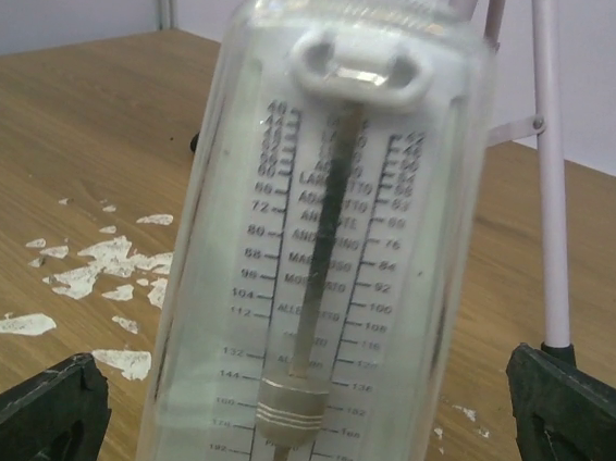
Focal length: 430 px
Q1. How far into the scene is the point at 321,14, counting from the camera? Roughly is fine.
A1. ~6 centimeters.

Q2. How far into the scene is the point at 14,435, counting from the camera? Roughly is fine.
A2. ~7 centimeters.

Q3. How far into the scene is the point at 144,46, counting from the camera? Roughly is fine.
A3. ~67 centimeters.

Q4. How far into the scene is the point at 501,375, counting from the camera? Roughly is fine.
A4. ~26 centimeters.

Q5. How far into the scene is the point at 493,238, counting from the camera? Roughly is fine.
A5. ~38 centimeters.

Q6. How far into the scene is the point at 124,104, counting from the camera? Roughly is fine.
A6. ~49 centimeters.

